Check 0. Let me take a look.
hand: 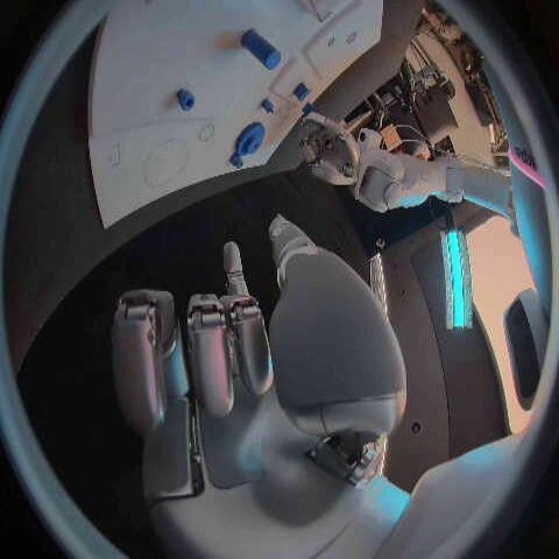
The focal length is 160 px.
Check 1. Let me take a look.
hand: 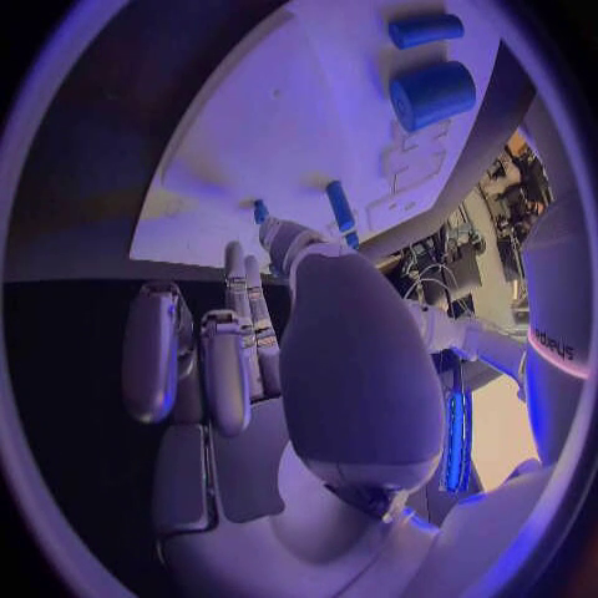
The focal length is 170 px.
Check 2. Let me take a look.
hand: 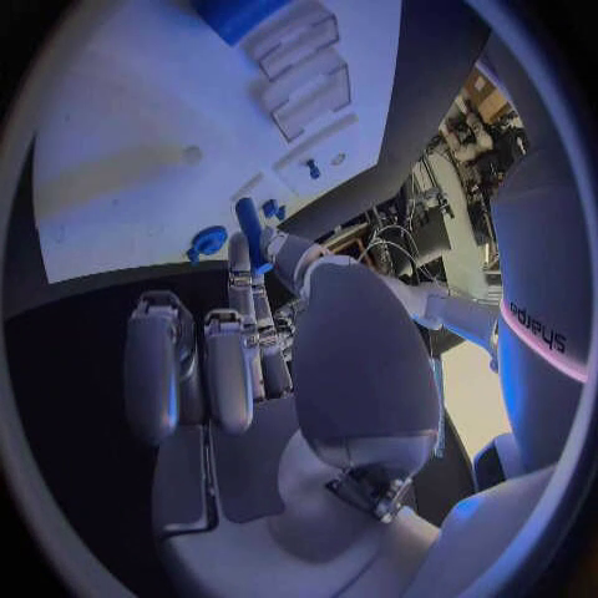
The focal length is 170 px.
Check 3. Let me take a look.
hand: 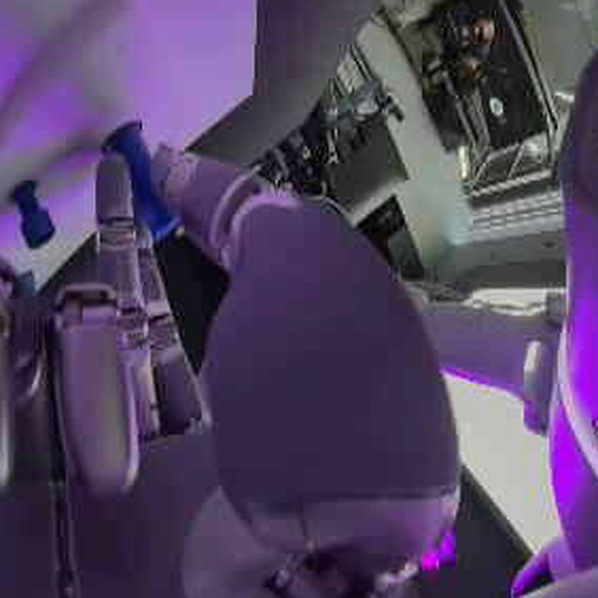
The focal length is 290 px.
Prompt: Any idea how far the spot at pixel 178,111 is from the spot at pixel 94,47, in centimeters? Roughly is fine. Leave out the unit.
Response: 9

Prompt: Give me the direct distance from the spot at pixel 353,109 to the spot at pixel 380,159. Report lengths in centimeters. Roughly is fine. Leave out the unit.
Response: 25

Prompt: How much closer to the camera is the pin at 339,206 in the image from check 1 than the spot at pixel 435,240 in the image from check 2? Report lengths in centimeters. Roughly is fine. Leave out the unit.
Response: 100

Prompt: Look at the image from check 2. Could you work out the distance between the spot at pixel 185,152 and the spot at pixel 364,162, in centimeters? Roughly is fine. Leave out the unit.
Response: 28

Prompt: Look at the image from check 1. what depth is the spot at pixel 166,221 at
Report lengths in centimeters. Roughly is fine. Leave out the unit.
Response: 12

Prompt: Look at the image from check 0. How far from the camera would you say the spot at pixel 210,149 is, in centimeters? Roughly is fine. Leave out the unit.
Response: 20

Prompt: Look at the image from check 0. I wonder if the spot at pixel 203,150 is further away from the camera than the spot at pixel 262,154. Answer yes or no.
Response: No.

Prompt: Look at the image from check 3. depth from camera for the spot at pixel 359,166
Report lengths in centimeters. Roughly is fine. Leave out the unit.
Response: 146

